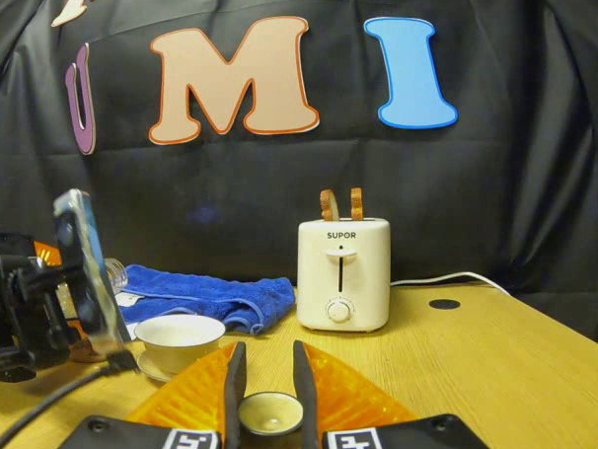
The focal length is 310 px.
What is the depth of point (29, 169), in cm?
79.0
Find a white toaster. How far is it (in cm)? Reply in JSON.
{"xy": [344, 246], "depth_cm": 38.6}
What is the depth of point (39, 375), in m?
0.220
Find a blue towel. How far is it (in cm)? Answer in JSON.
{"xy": [248, 305], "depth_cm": 43.5}
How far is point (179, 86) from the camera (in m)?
0.636
